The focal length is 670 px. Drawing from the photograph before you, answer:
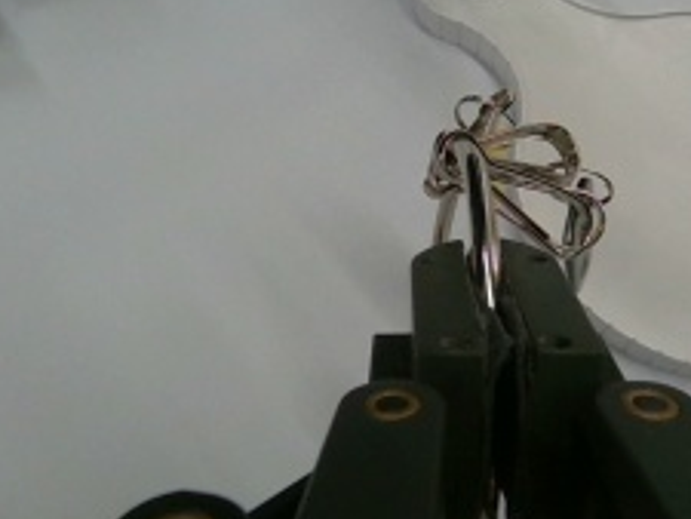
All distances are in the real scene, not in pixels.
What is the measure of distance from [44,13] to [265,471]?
25.5 cm

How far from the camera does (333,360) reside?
26.5 cm

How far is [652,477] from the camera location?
5.8 cm

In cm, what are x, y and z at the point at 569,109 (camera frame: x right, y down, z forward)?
(9.7, -6.5, 27.8)

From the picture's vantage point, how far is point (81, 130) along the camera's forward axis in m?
0.32

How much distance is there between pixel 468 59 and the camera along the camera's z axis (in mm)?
310

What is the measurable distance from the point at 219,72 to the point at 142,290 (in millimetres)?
111

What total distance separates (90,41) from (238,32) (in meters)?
0.07

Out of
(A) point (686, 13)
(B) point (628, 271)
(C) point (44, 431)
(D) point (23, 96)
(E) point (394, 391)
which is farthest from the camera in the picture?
(D) point (23, 96)

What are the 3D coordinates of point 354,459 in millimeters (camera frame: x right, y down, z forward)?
(1, 19, 64)

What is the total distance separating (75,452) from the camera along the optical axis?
265mm

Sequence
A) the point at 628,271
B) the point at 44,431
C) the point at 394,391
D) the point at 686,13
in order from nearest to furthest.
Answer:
1. the point at 394,391
2. the point at 628,271
3. the point at 44,431
4. the point at 686,13

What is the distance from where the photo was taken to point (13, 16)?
0.35 metres

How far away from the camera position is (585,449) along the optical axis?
74 mm

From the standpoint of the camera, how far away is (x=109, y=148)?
316mm

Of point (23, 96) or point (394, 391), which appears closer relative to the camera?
point (394, 391)

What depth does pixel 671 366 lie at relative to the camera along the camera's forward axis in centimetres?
24.1

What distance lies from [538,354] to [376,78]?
255mm

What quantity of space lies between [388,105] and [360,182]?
41mm

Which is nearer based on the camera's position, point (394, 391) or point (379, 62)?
point (394, 391)

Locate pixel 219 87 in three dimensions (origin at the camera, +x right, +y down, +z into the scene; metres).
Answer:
(-0.058, -0.081, 0.321)

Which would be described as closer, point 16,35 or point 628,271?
point 628,271

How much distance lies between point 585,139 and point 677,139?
39 mm
